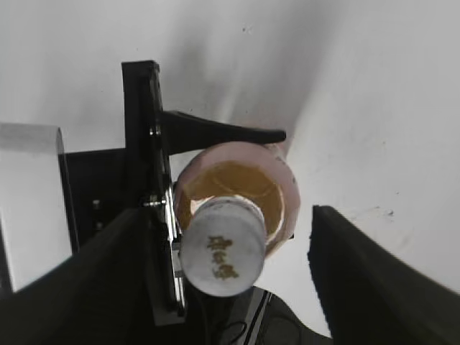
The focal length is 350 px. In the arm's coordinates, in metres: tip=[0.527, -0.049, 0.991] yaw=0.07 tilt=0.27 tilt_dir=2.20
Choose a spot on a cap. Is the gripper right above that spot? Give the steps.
Cap: at (223, 255)
Where the gripper would land: (228, 233)
Gap right in the image ~ 0.000 m
Gap up in the image ~ -0.004 m
Image right, in the arm's axes = (cos(yaw), sin(yaw)) = (cos(0.07), sin(0.07)) = (0.998, 0.070)
Image up, in the arm's axes = (-sin(yaw), cos(yaw)) = (-0.070, 0.998)
Move = gap right * image right + gap up * image up = 0.000 * (0.998, 0.070) + (-0.004) * (-0.070, 0.998) = (0.000, -0.004) m
Target = tip + move = (0.527, -0.049) + (0.000, -0.004) = (0.527, -0.053) m
Distance to move = sqrt(0.000**2 + (-0.004)**2) = 0.004 m
Lined up (within 0.02 m)? 0.004 < 0.02, so yes
